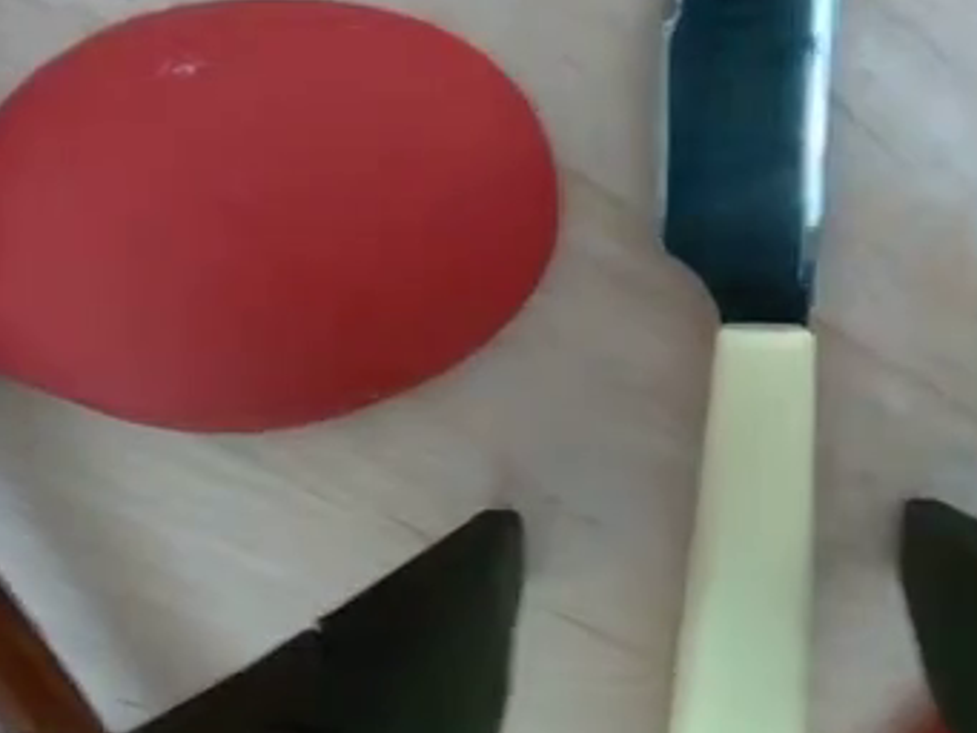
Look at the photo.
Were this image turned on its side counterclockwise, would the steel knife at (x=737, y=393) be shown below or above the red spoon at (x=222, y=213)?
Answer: Above.
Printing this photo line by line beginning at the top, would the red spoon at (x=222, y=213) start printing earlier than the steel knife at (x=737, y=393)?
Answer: Yes.
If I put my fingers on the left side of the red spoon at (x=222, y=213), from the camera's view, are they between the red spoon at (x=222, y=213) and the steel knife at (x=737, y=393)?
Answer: No.
